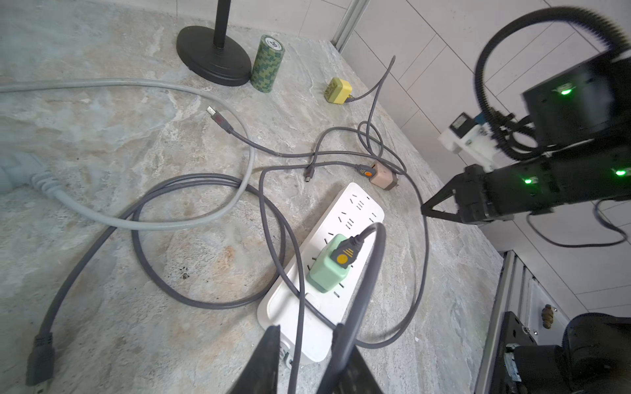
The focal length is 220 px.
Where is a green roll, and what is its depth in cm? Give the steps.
Position in the image: (270, 52)
Edges: (254, 60), (279, 67)
Span in pixels = √((279 − 254)² + (67 − 60)²) = 26 px
Actual span ≈ 3.9 cm
Depth = focal length × actual span / span in pixels = 220 × 3.9 / 26 = 33.0 cm
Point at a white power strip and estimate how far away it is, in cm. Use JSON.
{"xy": [353, 211], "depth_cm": 30.0}
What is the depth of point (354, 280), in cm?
24.8
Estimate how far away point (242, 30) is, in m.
0.442
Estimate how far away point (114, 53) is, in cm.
27.6
